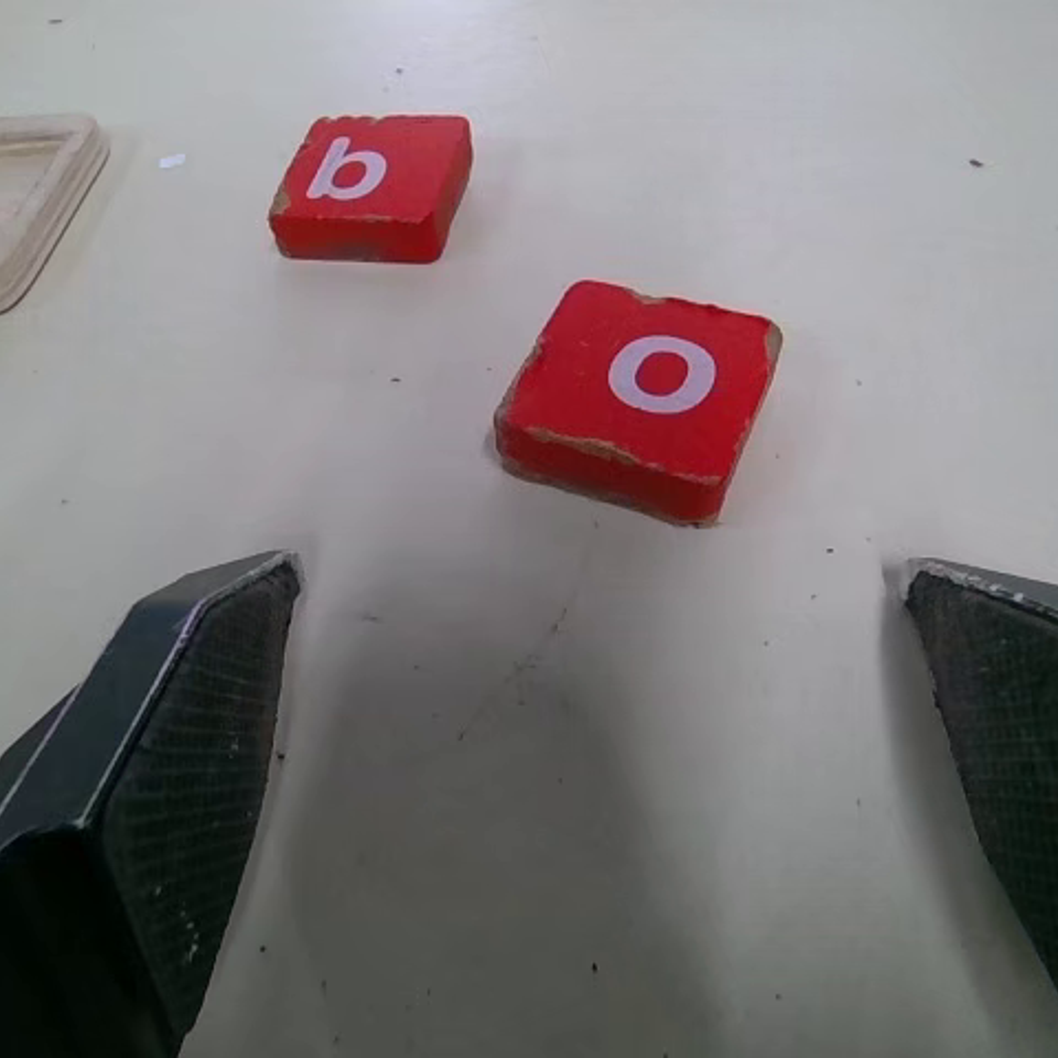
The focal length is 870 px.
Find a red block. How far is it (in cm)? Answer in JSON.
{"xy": [631, 406], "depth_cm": 11.0}
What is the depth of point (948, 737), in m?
0.10
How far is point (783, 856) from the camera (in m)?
0.09
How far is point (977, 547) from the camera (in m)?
0.11
